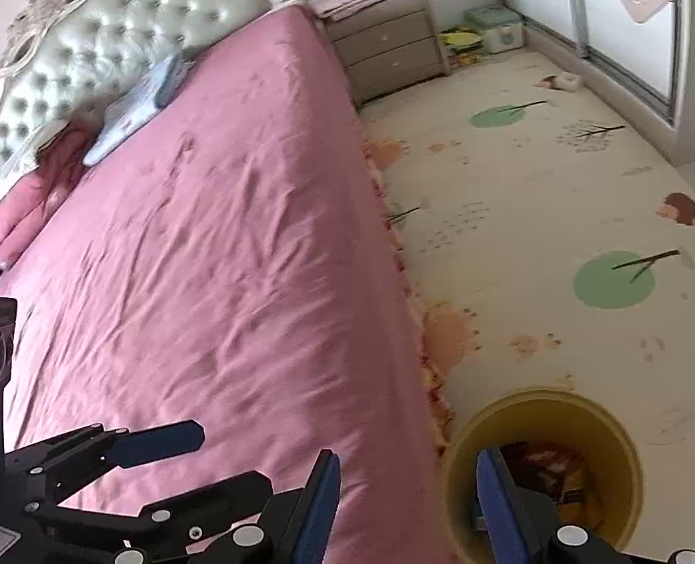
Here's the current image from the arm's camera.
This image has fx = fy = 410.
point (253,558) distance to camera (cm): 6.7
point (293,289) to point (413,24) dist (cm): 143.3
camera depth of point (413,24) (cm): 138.8
